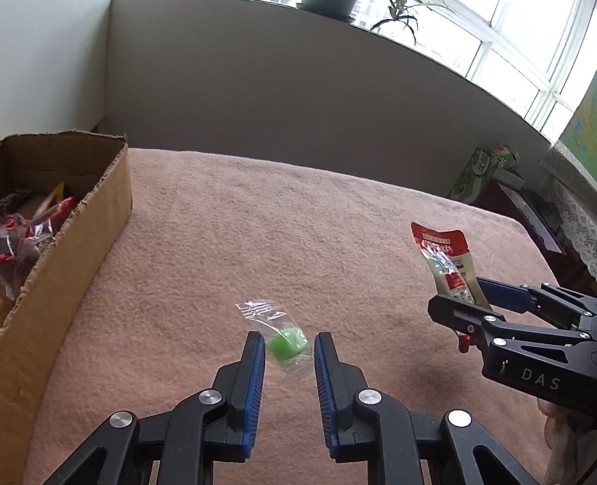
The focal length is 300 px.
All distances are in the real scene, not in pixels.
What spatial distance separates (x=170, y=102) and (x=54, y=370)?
68.0 cm

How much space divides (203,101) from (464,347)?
0.714 meters

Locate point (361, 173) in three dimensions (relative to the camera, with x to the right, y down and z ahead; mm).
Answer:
(190, -210, 868)

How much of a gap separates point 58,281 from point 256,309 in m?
0.105

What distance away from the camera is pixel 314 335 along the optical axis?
0.185 meters

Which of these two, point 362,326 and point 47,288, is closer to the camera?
point 47,288

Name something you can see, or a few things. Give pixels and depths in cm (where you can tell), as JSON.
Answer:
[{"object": "open cardboard box", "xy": [93, 242], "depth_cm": 15.0}, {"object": "clear wrapper", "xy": [287, 344]}, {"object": "pouch", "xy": [439, 252], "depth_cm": 20.0}, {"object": "pink-covered table", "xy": [271, 223], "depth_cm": 25.1}]

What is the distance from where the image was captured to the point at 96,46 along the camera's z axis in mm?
423

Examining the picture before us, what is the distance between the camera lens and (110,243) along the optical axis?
7.11 inches

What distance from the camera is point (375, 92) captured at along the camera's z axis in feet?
2.256

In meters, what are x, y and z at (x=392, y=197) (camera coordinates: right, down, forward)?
(0.115, -0.056, 0.347)

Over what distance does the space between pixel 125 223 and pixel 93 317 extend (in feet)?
0.285

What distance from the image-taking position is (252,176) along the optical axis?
0.293 metres

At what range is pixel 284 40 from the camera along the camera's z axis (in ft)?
1.855

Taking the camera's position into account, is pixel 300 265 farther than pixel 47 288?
Yes

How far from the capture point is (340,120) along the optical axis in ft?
2.419

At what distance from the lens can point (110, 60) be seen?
1.635 feet

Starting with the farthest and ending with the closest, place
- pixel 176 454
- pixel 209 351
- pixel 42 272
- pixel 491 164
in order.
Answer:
pixel 491 164, pixel 209 351, pixel 42 272, pixel 176 454
